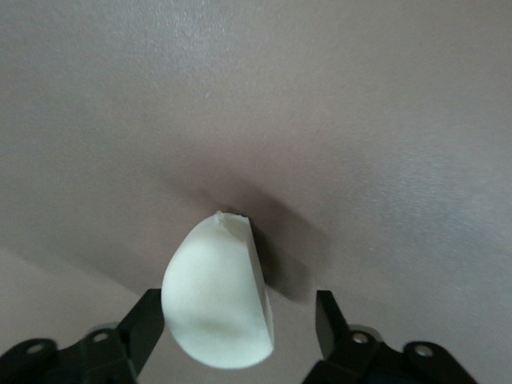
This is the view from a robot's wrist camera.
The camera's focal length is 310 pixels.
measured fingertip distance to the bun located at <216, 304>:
2 inches
